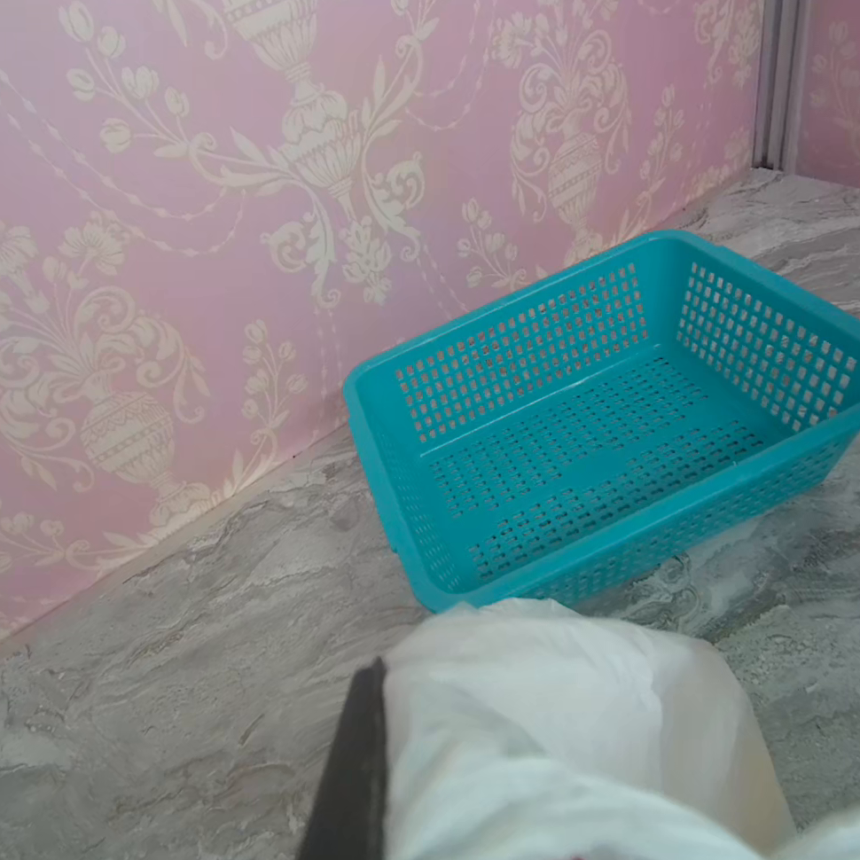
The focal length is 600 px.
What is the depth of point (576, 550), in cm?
35.9
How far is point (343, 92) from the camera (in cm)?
55.5
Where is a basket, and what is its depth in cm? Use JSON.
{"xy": [657, 393], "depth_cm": 57.6}
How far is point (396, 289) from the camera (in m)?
0.67
